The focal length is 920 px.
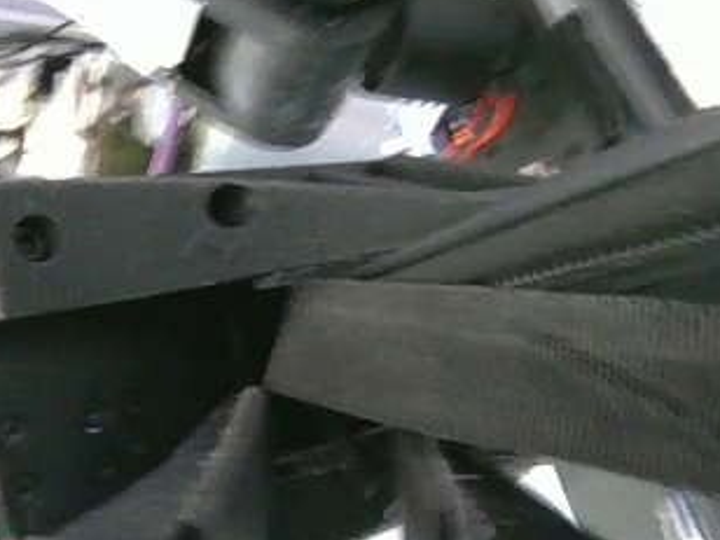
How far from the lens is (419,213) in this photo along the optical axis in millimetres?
158

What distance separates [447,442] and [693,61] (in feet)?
0.880

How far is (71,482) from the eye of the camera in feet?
0.506

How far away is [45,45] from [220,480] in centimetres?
67.6

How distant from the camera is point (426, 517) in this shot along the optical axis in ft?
0.414

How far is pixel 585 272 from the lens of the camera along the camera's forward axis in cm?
10.6

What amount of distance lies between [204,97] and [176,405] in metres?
0.234

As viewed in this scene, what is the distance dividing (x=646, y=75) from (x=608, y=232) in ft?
0.923

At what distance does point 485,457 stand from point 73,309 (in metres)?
0.082

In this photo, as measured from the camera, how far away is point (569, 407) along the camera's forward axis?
3.93 inches

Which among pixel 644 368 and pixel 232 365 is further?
pixel 232 365

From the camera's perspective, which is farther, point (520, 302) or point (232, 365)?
point (232, 365)

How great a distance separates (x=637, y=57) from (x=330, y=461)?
26.3 cm

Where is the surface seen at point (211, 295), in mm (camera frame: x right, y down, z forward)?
(-28, 5, 175)

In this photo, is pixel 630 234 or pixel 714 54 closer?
pixel 630 234

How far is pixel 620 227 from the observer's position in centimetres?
9.9

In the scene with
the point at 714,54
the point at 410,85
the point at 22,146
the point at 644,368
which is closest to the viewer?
the point at 644,368

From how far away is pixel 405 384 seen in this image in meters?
0.123

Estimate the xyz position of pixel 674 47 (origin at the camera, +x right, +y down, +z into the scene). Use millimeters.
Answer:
(117, -83, 346)

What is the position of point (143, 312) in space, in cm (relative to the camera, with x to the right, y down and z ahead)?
(-4.0, 0.8, 16.6)

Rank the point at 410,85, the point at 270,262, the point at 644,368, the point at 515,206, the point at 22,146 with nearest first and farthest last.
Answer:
the point at 644,368 < the point at 515,206 < the point at 270,262 < the point at 410,85 < the point at 22,146

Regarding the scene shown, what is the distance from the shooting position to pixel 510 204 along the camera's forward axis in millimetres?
116

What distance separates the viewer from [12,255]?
0.468ft
